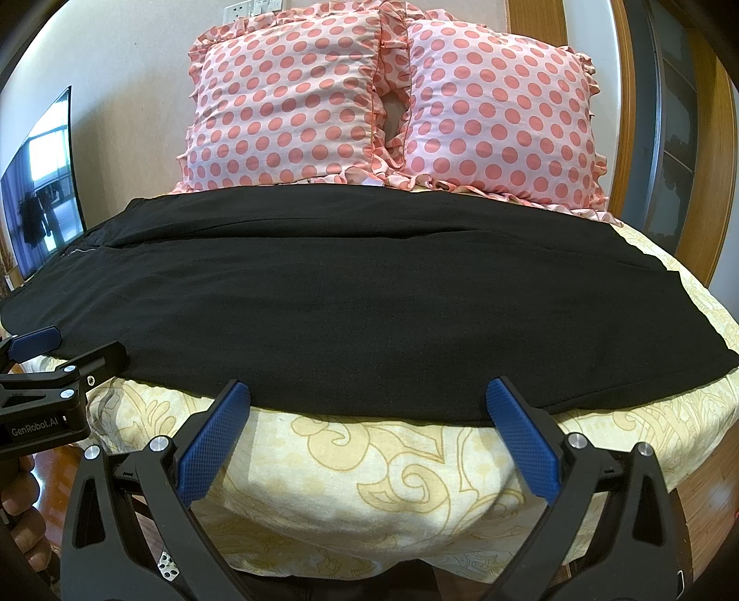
[INFO] point-to-point distance the spot at 371,269–the spot at 608,254 (inches): 10.7
[INFO] point-to-point distance the spot at 248,168–the spot at 439,448 (inches): 21.1
[INFO] point-to-point distance the spot at 573,284–the spot at 521,215 (inches): 6.1
[INFO] which nearer the spot at 521,215 vs the spot at 439,448: spot at 439,448
